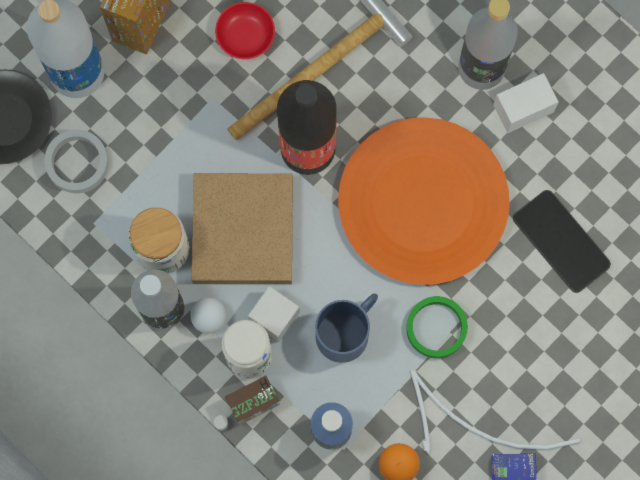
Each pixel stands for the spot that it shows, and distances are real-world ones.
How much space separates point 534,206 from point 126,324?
665 mm

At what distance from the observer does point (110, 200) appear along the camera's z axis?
9.567ft

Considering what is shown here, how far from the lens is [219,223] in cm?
287.0

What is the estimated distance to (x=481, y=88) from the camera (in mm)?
2943

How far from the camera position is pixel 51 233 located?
9.533 feet

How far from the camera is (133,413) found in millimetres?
3611

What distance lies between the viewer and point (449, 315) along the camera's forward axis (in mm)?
2878

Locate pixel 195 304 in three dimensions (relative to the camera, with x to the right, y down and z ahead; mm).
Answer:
(-192, 99, 2841)

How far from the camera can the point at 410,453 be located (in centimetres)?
278.6

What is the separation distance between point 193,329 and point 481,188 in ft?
1.65

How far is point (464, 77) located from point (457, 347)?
0.43 m

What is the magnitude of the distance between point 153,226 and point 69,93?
29.7 cm

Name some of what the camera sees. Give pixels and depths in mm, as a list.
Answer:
- ball [208,315]: 2823 mm

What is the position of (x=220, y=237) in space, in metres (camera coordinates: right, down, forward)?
(-0.154, -0.004, 2.866)

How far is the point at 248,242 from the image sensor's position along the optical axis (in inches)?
112.77
